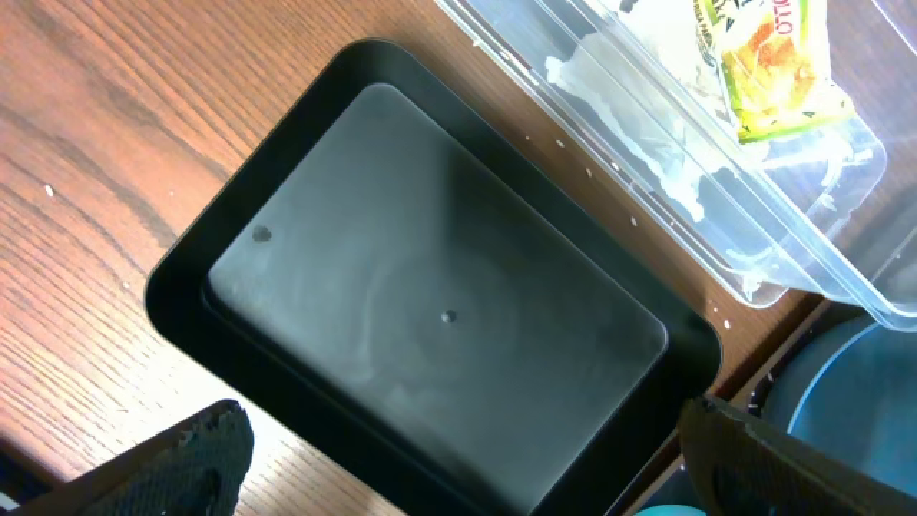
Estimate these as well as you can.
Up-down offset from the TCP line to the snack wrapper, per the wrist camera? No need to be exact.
up by 0.07m
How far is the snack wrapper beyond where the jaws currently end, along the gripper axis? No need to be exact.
0.20m
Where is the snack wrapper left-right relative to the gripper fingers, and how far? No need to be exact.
right by 0.16m
